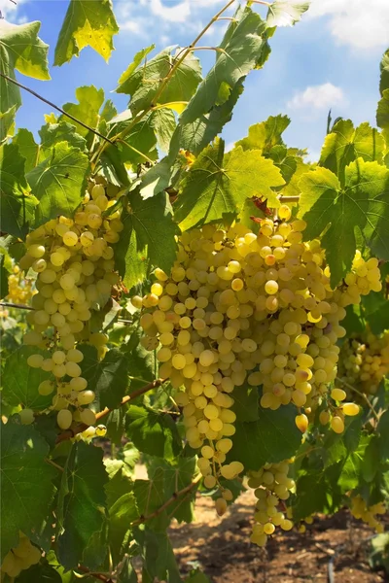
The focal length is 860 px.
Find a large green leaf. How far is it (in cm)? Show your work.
Location: (81, 502)
Edge pixels: (71, 567), (88, 445)
Size in pixels = sqrt((88 - 71)^2 + (567 - 445)^2) = 123 px
Real size: about 15.0 cm
Depth = focal length * real size / size in pixels = 860 * 15.0 / 123 = 104.9 cm
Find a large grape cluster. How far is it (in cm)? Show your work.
Location: (246, 327)
Edge pixels: (191, 444), (299, 222)
Size in pixels = sqrt((299 - 191)^2 + (444 - 222)^2) = 247 px
Real size: about 28.7 cm
Depth = focal length * real size / size in pixels = 860 * 28.7 / 247 = 99.9 cm
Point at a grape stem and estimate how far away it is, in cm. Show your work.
Location: (108, 410)
Edge pixels: (56, 441), (164, 379)
Size in pixels = sqrt((164 - 56)^2 + (441 - 379)^2) = 125 px
Real size: about 15.5 cm
Depth = focal length * real size / size in pixels = 860 * 15.5 / 125 = 106.6 cm
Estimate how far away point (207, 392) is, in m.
0.980
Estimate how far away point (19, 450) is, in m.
0.991
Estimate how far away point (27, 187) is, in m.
1.000
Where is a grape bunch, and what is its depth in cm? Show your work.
Location: (69, 300)
Edge pixels: (59, 427), (92, 186)
Size in pixels = sqrt((92 - 59)^2 + (427 - 186)^2) = 243 px
Real size: about 28.4 cm
Depth = focal length * real size / size in pixels = 860 * 28.4 / 243 = 100.5 cm
